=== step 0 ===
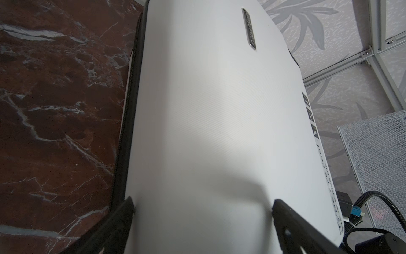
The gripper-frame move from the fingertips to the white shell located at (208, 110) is 0.2 inches right, 2.1 inches up and 1.1 inches forward.
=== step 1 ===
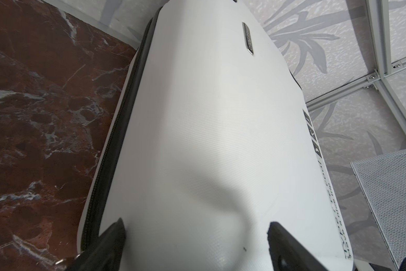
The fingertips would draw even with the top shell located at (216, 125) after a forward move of 1.8 inches.
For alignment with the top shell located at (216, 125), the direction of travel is right.
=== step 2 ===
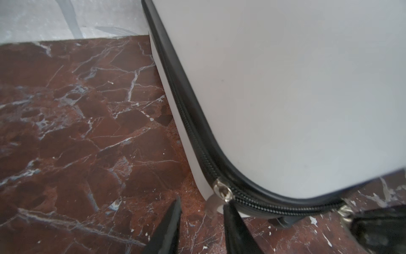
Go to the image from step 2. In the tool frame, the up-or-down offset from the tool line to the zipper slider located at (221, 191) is 0.8 inches up.
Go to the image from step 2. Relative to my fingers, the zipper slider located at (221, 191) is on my right.
